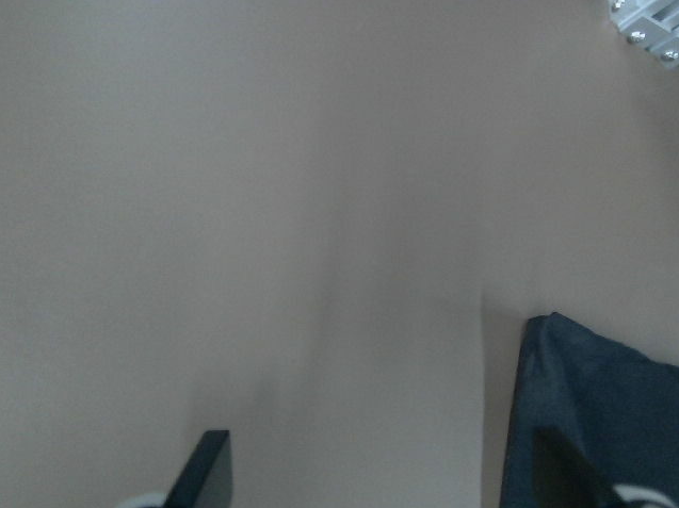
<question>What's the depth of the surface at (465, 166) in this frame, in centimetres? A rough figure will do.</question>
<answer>27 cm</answer>
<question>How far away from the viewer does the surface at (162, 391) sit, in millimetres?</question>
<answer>201 mm</answer>
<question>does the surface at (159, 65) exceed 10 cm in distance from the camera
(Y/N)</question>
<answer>Y</answer>
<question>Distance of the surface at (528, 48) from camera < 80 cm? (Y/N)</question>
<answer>Y</answer>
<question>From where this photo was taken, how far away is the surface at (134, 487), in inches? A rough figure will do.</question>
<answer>8 in</answer>
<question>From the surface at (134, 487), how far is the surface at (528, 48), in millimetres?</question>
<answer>318 mm</answer>
